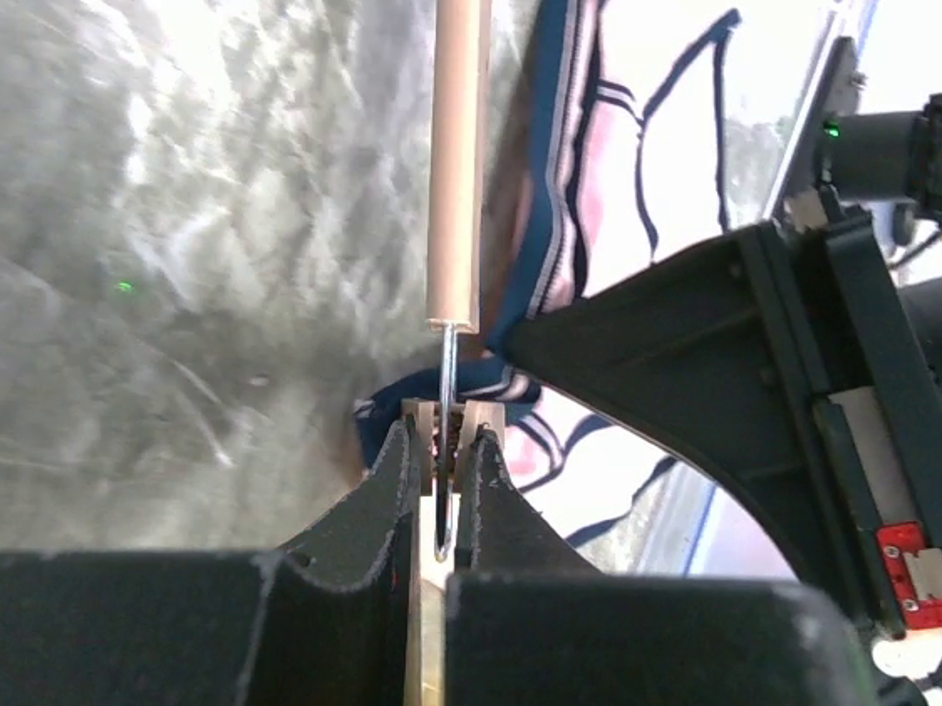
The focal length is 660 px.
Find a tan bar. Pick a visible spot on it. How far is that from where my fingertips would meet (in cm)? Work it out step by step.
Where the fingertips would meet: pixel (454, 441), depth ≈ 14.9 cm
Tan bar: pixel (461, 27), depth ≈ 13.6 cm
Forward = object depth − fingertip depth = 13.6 − 14.9 = -1.3 cm
Right of the fingertips ≈ 0.2 cm
Down from the fingertips ≈ -8.7 cm
Total distance = √(forward² + right² + down²) = √((-1.3)² + 0.2² + (-8.7)²) = 8.8 cm
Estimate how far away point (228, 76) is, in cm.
15.1
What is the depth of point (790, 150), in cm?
45.9
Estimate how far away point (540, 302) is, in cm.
22.3
